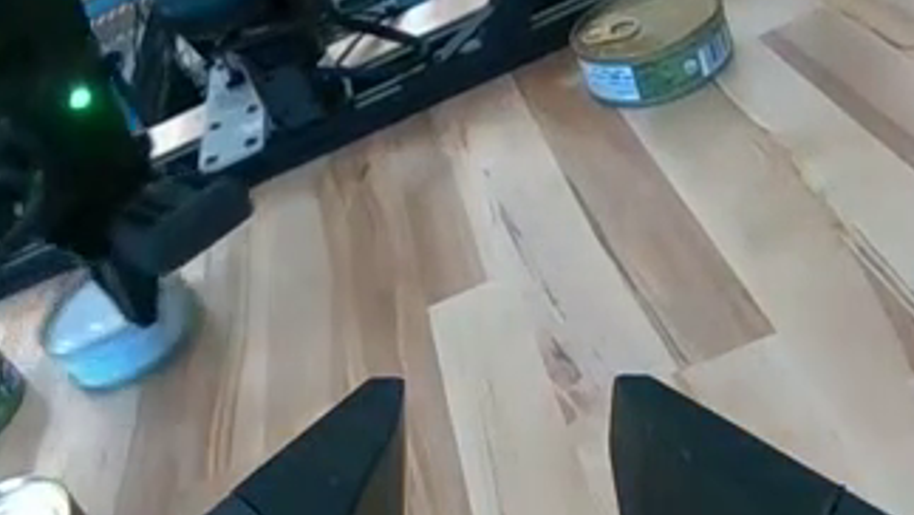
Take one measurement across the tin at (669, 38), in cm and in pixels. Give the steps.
Real size ≈ 8.0 cm
Edge pixels: (582, 61), (727, 23)
Apparent size = √((727 - 582)² + (61 - 23)²) = 150 px
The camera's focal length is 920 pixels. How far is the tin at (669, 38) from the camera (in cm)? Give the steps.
Depth = focal length · real size / apparent size = 920 · 8.0 / 150 = 49.1 cm
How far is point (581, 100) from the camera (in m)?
0.542
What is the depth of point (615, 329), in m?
0.386
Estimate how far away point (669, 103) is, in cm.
50.3
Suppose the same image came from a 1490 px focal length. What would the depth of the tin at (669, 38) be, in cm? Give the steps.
Depth = focal length · real size / apparent size = 1490 · 8.0 / 150 = 79.5 cm
